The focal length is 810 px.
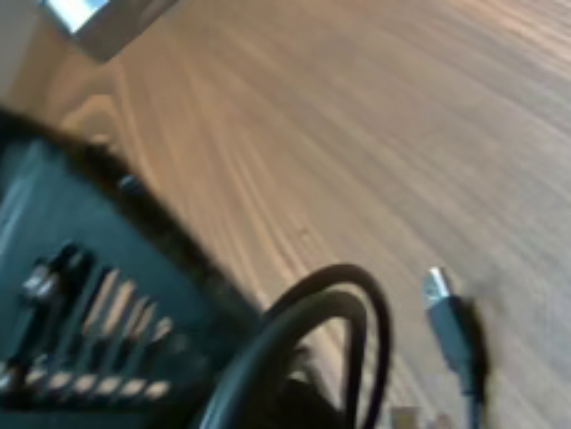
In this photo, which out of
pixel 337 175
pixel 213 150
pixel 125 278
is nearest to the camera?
pixel 125 278

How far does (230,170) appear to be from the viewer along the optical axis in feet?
1.598

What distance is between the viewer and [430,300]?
318mm

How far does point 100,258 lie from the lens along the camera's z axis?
15.3cm

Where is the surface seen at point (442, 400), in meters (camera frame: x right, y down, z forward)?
(0.057, 0.069, 0.303)

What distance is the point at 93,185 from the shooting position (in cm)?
15.0

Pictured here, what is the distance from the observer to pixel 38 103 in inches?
33.37

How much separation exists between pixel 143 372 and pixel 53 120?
0.666 metres

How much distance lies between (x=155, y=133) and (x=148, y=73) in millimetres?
78

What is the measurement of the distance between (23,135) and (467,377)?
0.198 metres

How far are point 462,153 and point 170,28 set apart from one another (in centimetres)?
36.3

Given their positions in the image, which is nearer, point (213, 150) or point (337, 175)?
point (337, 175)

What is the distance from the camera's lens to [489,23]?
370 mm

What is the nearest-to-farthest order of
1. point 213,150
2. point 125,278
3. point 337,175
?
point 125,278 < point 337,175 < point 213,150

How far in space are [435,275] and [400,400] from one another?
1.98 inches

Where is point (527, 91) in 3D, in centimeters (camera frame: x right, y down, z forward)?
(9.5, -4.9, 33.7)

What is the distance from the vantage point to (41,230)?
0.484 feet

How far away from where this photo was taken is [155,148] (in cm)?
58.3

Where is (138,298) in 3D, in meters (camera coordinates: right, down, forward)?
(-0.029, 0.017, 0.158)

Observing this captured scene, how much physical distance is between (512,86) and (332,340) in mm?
127

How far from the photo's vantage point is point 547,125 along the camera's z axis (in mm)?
322
